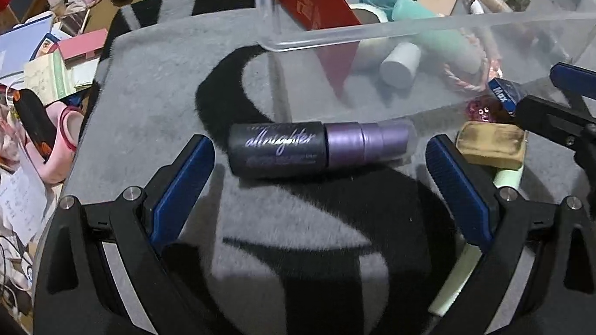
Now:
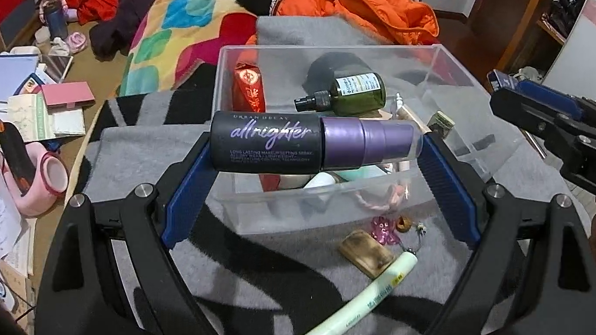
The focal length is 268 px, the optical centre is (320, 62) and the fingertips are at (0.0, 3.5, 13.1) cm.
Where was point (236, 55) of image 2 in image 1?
out of view
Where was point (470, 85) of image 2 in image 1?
out of view
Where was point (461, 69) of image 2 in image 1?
out of view
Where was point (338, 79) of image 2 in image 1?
out of view
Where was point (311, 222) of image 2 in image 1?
[393, 109]
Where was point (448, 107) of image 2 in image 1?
out of view
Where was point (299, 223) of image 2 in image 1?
[379, 111]
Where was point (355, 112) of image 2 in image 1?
out of view
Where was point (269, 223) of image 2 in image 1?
[338, 114]
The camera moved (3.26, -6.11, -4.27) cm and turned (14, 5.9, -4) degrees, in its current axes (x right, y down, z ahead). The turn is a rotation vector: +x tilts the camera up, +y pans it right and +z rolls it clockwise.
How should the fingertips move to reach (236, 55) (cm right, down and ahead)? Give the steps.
In image 1: out of view, so can't triangulate
Estimated depth ≈ 25.4 cm
Right of the camera ≈ -8.3 cm
Down from the camera ≈ -0.7 cm
Offset = (right, down, depth) − fingertips = (-8.3, -0.7, 25.4) − (0.0, 3.5, 13.1) = (-8.3, -4.2, 12.3) cm
Between the fingers? no
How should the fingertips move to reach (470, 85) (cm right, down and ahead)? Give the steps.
In image 1: out of view, so can't triangulate
Estimated depth ≈ 25.7 cm
Right of the camera ≈ 16.2 cm
Down from the camera ≈ 2.5 cm
Offset = (right, down, depth) − fingertips = (16.2, 2.5, 25.7) − (0.0, 3.5, 13.1) = (16.2, -1.0, 12.6) cm
Between the fingers? no
